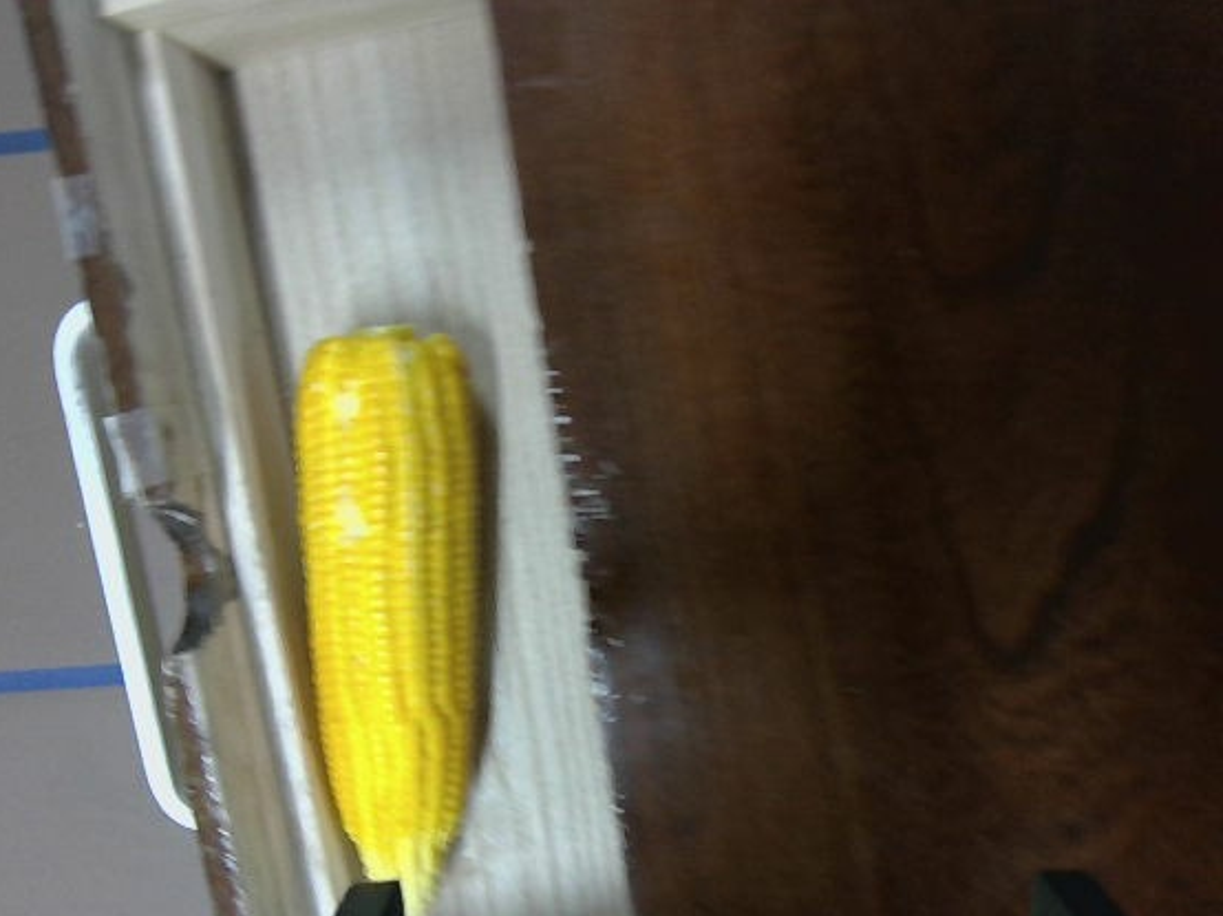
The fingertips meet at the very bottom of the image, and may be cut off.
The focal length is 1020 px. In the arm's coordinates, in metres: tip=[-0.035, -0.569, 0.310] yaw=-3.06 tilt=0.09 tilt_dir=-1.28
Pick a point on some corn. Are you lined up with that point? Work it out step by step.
Corn: at (387, 444)
Spot straight below the gripper: (693, 766)
Error right in the image ≈ -0.083 m
Error up in the image ≈ 0.081 m
Image right, in the arm's axes = (cos(yaw), sin(yaw)) = (cos(-3.06), sin(-3.06)) = (-0.997, -0.082)
Image up, in the arm's axes = (-sin(yaw), cos(yaw)) = (0.082, -0.997)
Move = error right · image right + error up · image up = -0.083 · (-0.997, -0.082) + 0.081 · (0.082, -0.997) = (0.089, -0.074) m
Target = tip + move = (-0.035, -0.569) + (0.089, -0.074) = (0.054, -0.643) m
Distance to move = √(0.089² + (-0.074)²) = 0.116 m
Lined up (within 0.02 m)? 0.116 ≥ 0.02, so no
